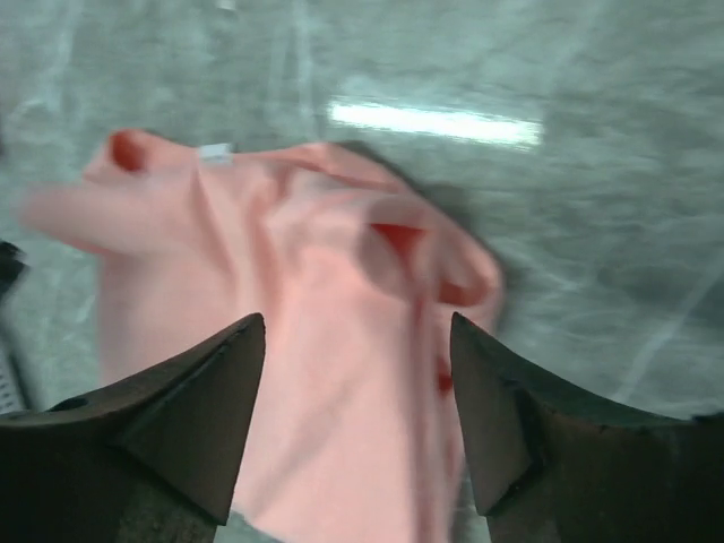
### Compute the distance along the gripper's forward axis from the finger tips to the cloth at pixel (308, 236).
1: 14.3 centimeters
2: 4.2 centimeters
3: 6.3 centimeters
4: 9.5 centimeters
2

### Tell me the sideways distance I'd have to cover to line up with the cloth.
Left 2.0 centimeters.

